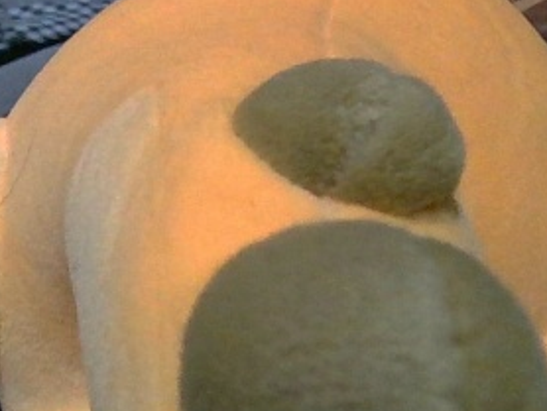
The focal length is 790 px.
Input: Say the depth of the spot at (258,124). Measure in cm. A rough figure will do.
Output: 7 cm
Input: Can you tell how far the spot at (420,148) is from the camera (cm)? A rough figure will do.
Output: 6 cm
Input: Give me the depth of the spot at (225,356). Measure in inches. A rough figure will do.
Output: 2 in
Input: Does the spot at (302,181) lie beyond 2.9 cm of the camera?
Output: yes
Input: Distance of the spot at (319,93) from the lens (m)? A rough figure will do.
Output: 0.07 m
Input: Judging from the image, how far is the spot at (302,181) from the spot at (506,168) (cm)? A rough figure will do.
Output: 7 cm
